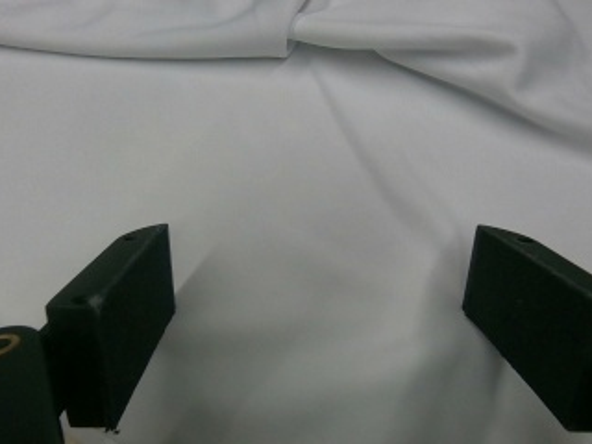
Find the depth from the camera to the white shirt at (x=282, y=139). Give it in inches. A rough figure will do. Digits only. 5
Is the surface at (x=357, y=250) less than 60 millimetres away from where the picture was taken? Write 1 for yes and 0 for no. 0
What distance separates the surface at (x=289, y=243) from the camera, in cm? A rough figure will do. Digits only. 11
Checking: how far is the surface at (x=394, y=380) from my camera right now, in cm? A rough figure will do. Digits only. 10
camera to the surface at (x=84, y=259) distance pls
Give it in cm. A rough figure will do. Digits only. 11
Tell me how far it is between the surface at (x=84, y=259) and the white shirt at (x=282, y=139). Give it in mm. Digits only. 69
